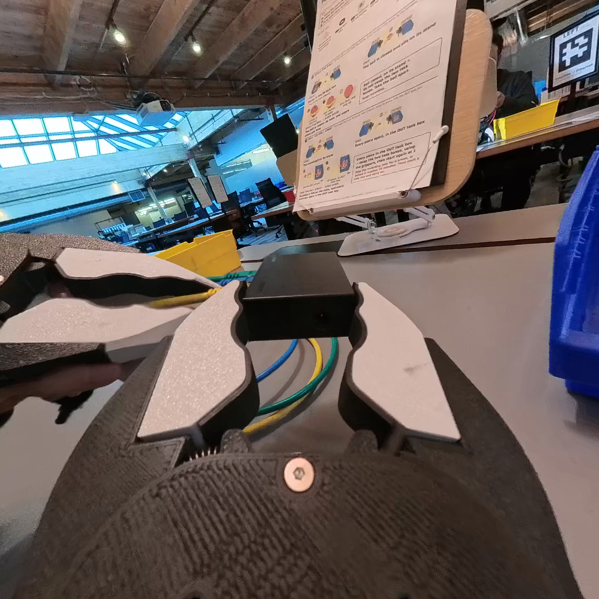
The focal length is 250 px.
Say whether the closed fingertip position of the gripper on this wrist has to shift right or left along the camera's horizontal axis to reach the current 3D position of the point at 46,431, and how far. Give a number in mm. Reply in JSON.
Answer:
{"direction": "left", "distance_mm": 298}

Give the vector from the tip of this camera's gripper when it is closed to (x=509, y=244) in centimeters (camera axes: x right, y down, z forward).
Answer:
(29.6, -7.0, 21.0)

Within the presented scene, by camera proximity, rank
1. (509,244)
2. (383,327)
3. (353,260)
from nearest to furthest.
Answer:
(383,327) → (509,244) → (353,260)

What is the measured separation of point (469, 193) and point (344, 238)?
1541 millimetres

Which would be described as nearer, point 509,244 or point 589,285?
point 589,285

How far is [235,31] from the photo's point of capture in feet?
13.835

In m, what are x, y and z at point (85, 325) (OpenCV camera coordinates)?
(-0.101, 0.012, 0.119)

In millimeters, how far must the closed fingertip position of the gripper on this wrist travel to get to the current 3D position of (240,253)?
787

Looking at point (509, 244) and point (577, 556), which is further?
point (509, 244)

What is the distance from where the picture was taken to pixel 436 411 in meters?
0.066

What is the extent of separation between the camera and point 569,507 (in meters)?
0.116

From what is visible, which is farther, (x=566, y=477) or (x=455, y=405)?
(x=566, y=477)

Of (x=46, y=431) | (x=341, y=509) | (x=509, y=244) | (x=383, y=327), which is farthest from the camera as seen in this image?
(x=509, y=244)

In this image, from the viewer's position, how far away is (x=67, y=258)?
143 mm

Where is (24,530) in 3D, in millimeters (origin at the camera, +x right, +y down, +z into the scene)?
(-208, 175, 191)

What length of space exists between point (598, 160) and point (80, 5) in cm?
472.6

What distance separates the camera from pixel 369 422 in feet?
0.227

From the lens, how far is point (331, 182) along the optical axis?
0.478m

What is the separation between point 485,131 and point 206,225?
3.064 metres

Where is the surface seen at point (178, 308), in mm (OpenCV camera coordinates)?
(-67, 5, 139)

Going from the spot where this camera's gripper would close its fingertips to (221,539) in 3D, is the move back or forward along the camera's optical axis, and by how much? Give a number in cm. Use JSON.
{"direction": "back", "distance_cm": 10.3}

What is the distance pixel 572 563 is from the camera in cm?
10.3

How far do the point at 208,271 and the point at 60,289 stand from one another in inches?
20.25

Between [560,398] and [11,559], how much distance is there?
38.2cm

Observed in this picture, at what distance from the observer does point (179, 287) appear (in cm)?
15.6

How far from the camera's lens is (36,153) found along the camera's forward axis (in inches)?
195.23

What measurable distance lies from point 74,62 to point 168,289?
6.130m
